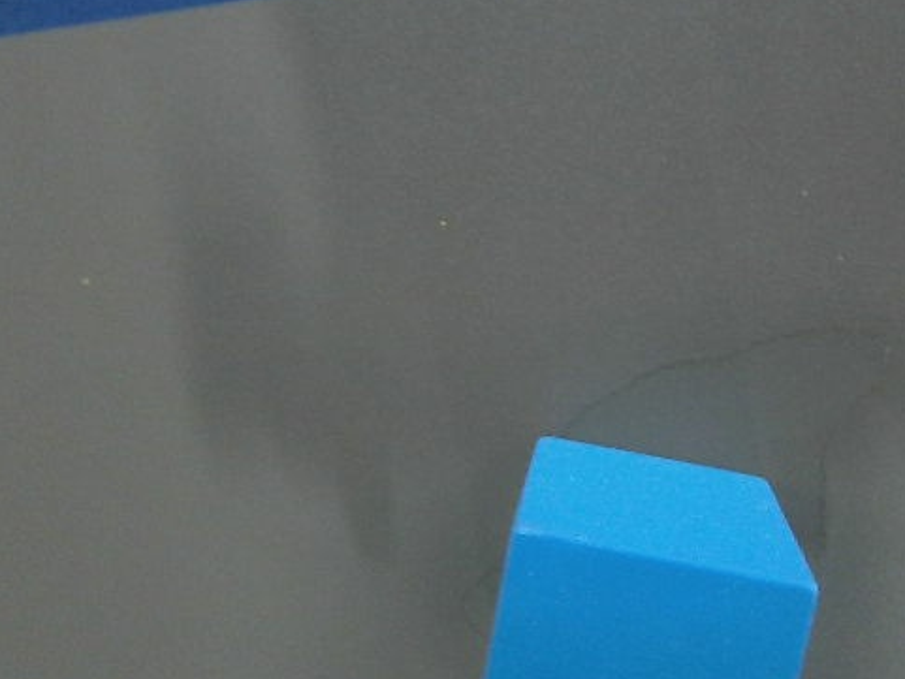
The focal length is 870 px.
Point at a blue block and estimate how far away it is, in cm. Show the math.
Pixel: (661, 593)
Edge pixels: (504, 579), (807, 636)
Apparent size = √((807 - 504)² + (636 - 579)²) = 308 px
Physical size ≈ 4.6 cm
Depth = focal length × physical size / apparent size = 870 × 4.6 / 308 = 13.0 cm
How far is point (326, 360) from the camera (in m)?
0.190
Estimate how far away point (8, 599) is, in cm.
20.1
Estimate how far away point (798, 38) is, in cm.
17.7
